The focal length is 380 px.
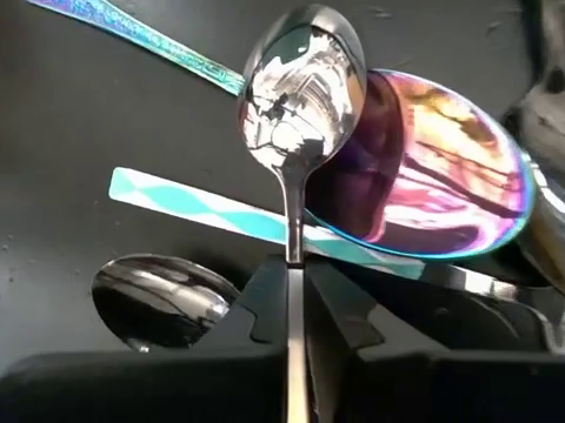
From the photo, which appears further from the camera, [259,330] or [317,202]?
[317,202]

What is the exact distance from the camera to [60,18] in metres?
0.157

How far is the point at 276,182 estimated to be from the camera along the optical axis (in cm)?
12.0

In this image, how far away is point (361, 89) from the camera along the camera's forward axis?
10.1 cm

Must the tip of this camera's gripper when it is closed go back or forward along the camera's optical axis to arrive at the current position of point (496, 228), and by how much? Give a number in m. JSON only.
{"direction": "back", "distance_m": 0.024}

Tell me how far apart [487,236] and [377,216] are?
2.4 cm

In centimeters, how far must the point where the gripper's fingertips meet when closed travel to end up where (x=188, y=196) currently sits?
4.8

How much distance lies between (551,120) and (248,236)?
0.084 metres

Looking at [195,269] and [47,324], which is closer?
[195,269]

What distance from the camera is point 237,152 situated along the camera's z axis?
125 millimetres

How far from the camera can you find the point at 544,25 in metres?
0.097

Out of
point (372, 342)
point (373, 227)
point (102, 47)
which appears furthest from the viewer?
point (102, 47)

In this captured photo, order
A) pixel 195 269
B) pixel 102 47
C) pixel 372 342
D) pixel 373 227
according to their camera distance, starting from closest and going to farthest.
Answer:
1. pixel 372 342
2. pixel 373 227
3. pixel 195 269
4. pixel 102 47

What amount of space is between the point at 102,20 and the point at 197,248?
9.9cm

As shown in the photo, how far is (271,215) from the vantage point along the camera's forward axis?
0.389 feet

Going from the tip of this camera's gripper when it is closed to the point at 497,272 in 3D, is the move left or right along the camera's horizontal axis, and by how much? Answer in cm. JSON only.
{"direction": "right", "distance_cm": 4.7}

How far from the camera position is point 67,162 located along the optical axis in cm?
15.3

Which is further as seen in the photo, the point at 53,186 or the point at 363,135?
the point at 53,186

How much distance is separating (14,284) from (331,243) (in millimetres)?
145

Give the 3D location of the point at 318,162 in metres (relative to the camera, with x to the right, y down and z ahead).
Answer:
(0.009, -0.012, 0.098)

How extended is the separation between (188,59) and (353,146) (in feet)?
0.233

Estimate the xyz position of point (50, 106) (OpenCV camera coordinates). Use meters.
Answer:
(-0.099, -0.045, 0.157)

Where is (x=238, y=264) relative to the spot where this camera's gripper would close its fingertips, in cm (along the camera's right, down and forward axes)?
(-1.9, 0.0, 1.4)

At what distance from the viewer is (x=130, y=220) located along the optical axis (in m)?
0.140

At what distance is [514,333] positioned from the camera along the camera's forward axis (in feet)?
0.312

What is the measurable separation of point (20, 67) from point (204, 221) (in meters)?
0.120

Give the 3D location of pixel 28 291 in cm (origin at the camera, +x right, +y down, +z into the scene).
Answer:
(-10.9, 3.5, 15.9)
